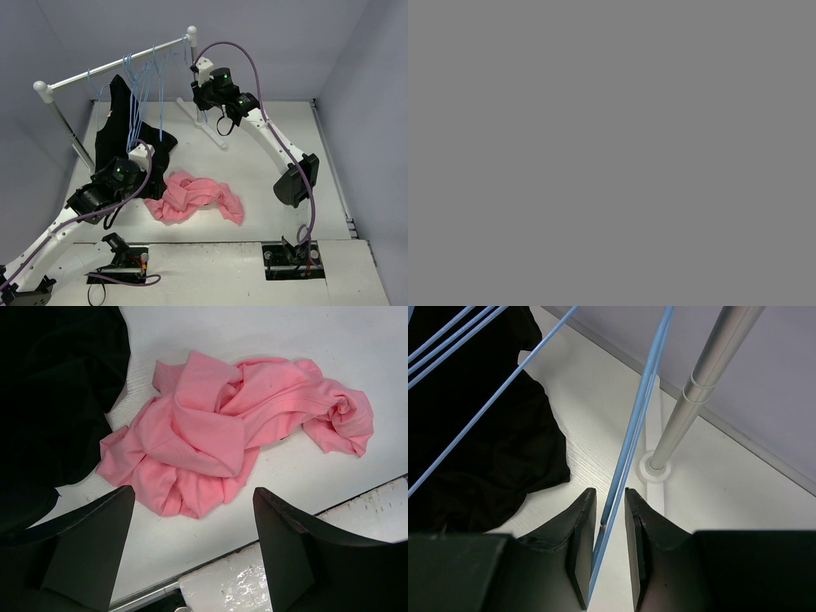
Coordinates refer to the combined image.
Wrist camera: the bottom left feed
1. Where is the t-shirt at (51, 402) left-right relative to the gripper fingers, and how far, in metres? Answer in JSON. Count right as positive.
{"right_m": -0.169}
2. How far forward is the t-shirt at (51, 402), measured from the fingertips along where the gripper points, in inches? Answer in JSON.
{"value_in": 6.0}
